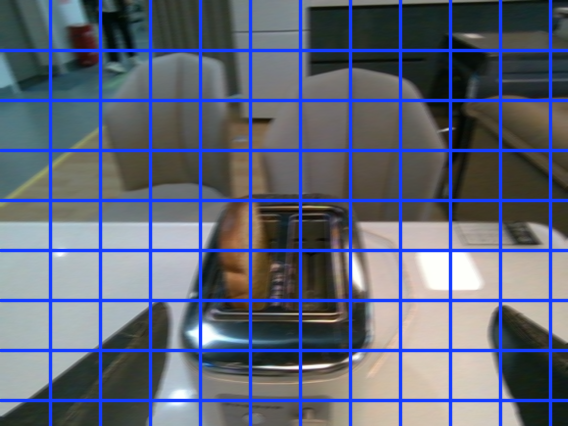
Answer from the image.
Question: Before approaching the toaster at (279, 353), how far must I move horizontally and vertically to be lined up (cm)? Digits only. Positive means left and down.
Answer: [2.1, 14.3]

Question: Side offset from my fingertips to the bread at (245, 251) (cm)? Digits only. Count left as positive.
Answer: 5.5

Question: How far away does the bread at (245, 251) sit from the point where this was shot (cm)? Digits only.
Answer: 34.1

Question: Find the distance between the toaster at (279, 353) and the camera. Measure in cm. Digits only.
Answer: 27.5

